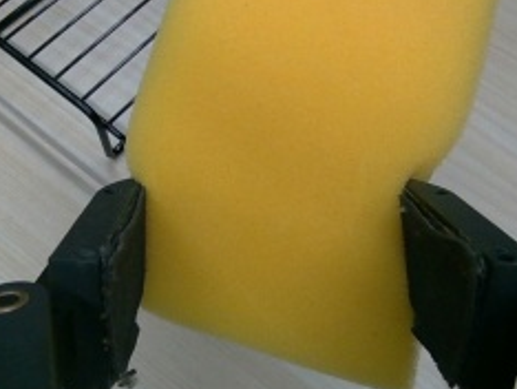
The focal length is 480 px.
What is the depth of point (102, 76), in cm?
26.6
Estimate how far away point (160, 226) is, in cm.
10.1
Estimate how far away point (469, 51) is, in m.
0.101
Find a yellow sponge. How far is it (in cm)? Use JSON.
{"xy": [303, 100], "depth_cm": 9.6}
